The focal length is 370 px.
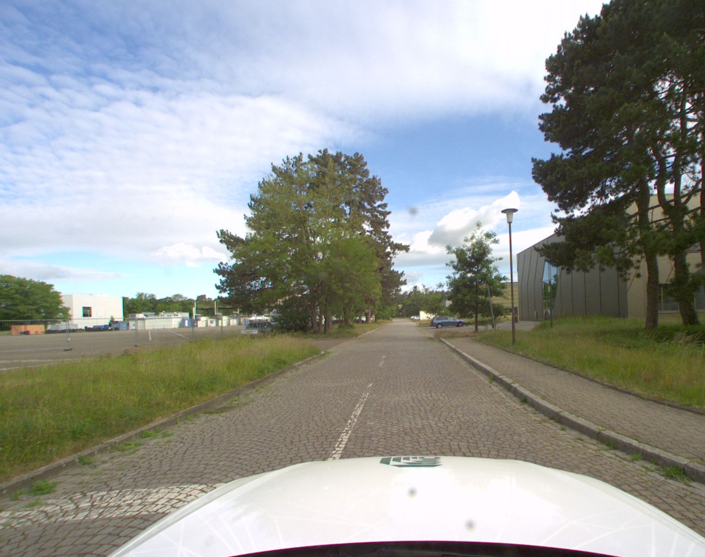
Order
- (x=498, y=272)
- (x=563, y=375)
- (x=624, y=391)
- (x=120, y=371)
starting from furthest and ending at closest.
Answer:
(x=498, y=272) → (x=120, y=371) → (x=563, y=375) → (x=624, y=391)

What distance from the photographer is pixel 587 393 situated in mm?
5879

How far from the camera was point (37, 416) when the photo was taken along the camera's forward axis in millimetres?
5261

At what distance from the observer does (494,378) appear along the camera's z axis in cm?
857

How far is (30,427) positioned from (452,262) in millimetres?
24798

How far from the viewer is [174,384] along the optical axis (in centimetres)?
791

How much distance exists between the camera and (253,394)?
8.83 meters

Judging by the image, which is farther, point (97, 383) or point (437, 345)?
point (437, 345)

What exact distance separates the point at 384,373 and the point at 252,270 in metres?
26.2

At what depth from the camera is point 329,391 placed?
778 cm

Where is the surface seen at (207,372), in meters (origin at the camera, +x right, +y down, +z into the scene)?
(-3.46, 2.30, 9.53)

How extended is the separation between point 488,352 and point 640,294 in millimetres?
20865

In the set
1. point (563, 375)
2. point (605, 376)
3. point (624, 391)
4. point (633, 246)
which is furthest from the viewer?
point (633, 246)

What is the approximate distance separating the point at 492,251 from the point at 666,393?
19.5 metres

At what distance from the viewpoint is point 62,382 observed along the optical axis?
339 inches

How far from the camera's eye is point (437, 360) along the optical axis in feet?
41.7

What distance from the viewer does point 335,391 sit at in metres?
7.81

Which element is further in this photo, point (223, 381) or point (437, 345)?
point (437, 345)

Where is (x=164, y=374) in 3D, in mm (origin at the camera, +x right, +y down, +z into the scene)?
(-4649, 2407, 9958)

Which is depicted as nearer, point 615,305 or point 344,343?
point 344,343

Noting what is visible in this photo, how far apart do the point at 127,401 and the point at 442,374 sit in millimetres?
6699

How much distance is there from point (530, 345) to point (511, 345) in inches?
43.3

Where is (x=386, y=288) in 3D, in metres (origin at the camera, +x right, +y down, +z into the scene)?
(6.09, 1.56, 62.08)
